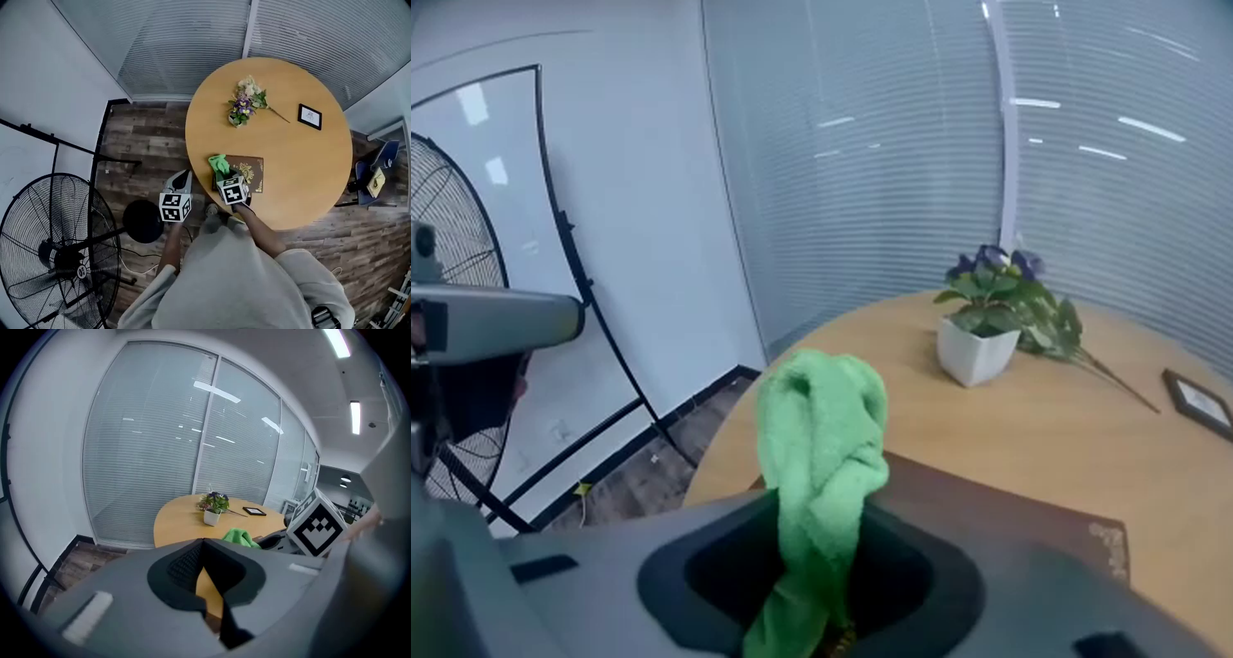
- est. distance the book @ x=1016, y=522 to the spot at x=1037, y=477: 3.7 inches
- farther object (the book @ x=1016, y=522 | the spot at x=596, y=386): the spot at x=596, y=386
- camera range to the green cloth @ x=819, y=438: 3.5 inches
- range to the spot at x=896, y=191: 27.3 inches
